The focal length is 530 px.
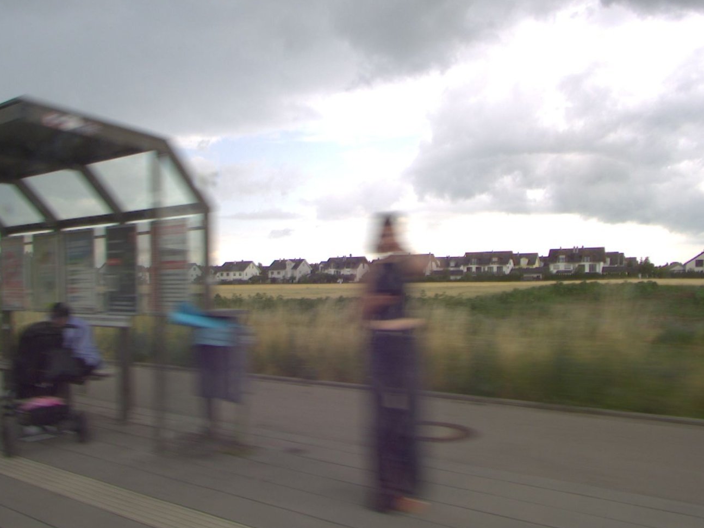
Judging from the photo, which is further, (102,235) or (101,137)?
(102,235)

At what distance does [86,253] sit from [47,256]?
0.80m

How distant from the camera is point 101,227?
5.31 m

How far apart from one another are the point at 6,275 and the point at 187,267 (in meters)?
3.33

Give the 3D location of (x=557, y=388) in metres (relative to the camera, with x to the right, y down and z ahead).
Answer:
(2.43, 1.42, 6.34)

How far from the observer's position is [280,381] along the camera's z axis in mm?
7990

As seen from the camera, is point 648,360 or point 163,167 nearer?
point 163,167

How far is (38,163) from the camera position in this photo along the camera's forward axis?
4729 millimetres

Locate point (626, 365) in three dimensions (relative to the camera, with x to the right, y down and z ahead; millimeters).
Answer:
(3227, 1155, 6340)

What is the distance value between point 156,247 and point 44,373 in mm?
1462

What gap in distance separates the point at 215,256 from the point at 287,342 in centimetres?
358

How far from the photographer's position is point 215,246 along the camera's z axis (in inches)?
193

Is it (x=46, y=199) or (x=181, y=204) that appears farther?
(x=46, y=199)

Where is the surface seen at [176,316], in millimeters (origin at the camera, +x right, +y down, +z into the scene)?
(-1386, 403, 4167)

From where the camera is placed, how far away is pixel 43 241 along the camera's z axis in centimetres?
612

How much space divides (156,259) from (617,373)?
16.6 ft

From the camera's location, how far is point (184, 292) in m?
4.88

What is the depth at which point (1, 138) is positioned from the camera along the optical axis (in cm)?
435

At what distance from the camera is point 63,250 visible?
237 inches

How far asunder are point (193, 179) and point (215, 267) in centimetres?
77

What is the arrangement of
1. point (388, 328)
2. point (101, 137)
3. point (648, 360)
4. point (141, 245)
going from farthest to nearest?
1. point (648, 360)
2. point (141, 245)
3. point (101, 137)
4. point (388, 328)

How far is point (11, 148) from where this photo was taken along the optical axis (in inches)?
177

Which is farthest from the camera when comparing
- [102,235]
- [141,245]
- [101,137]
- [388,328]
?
[102,235]
